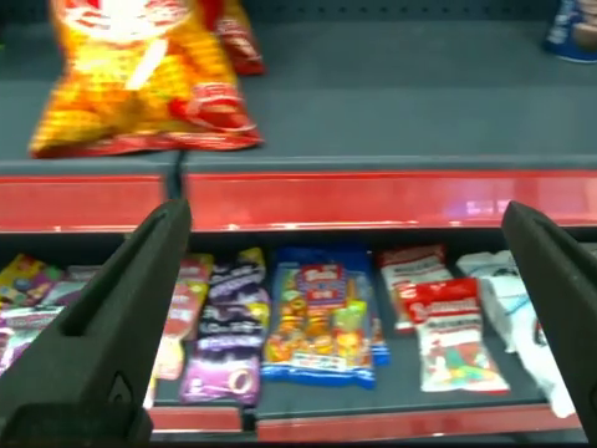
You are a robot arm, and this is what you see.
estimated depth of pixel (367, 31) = 43.5 centimetres
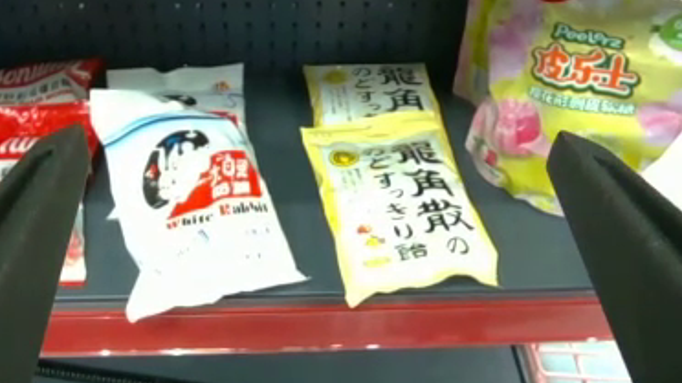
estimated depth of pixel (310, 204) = 50.1 centimetres
